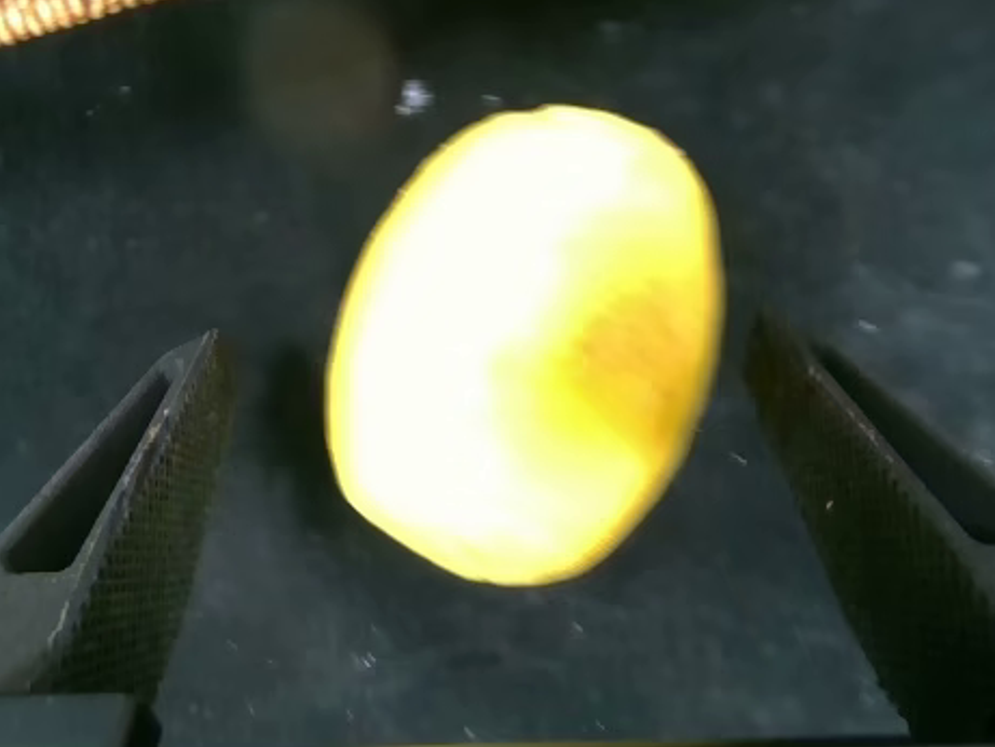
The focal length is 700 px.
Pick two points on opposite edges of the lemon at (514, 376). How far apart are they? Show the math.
Actual span ≈ 7.3 cm
Opposite edges: (444, 567), (611, 115)
Apparent span = √((611 - 444)² + (567 - 115)²) = 482 px
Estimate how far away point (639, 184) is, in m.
0.097
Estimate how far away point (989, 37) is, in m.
0.142
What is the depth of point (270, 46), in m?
0.134
